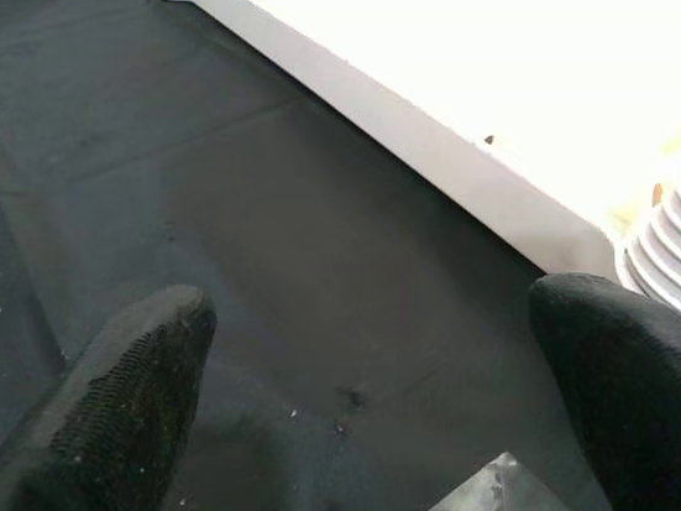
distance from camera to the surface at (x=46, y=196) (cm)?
about 24.2 centimeters

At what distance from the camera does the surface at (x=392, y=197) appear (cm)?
about 24.5 centimeters

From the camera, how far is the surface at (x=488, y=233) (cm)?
about 22.9 centimeters

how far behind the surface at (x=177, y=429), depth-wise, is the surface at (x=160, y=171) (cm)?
about 17.5 centimeters

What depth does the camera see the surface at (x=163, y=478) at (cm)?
about 7.6 centimeters

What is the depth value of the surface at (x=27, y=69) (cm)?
about 33.0 centimeters

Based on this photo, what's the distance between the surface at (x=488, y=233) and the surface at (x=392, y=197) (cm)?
about 4.9 centimeters

